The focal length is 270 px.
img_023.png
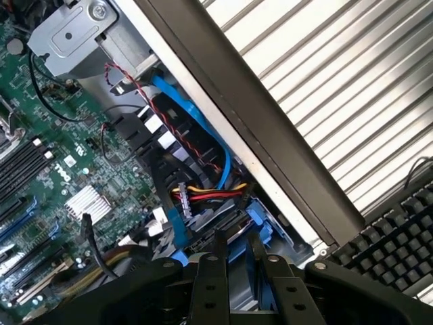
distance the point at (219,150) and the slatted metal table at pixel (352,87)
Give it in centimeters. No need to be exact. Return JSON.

{"estimate_cm": 24}

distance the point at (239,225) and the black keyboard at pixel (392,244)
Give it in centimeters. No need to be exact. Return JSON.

{"estimate_cm": 25}

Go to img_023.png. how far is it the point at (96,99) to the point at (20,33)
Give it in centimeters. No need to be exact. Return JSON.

{"estimate_cm": 11}

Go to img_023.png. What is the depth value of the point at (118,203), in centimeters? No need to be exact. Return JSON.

{"estimate_cm": 36}

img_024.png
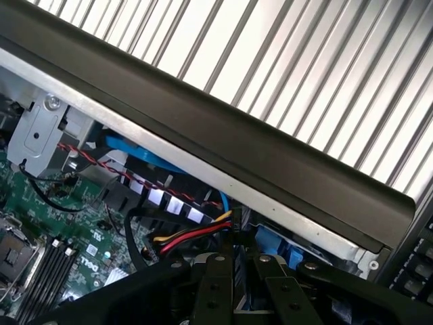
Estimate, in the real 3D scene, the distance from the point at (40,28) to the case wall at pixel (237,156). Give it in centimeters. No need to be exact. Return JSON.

{"estimate_cm": 16}

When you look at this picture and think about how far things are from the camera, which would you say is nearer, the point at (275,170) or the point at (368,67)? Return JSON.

{"estimate": "point at (275,170)"}

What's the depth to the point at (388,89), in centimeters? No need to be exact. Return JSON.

{"estimate_cm": 31}

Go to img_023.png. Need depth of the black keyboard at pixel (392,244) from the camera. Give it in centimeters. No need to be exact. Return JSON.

{"estimate_cm": 35}

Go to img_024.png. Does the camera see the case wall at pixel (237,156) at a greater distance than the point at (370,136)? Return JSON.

{"estimate": false}

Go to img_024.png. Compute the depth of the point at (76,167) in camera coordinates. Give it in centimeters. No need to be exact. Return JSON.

{"estimate_cm": 19}

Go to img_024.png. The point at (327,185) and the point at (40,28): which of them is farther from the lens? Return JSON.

{"estimate": "point at (40,28)"}

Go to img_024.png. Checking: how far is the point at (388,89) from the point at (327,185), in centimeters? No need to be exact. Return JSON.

{"estimate_cm": 23}

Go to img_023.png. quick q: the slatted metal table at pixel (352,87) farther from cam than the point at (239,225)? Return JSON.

{"estimate": true}

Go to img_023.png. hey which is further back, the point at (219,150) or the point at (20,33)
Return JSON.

{"estimate": "point at (20,33)"}

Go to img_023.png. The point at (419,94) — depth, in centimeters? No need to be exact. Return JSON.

{"estimate_cm": 37}

